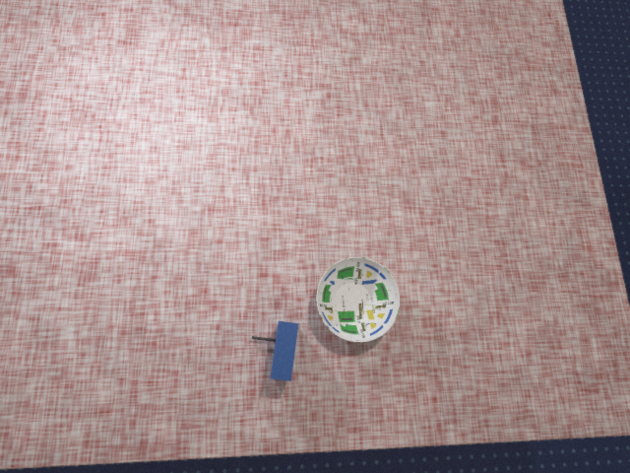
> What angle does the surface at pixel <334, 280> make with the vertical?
40°
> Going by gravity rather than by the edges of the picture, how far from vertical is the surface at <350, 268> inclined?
36°
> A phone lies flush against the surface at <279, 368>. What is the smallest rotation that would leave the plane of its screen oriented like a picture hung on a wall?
90°
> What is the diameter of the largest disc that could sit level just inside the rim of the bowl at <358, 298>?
5.5 in
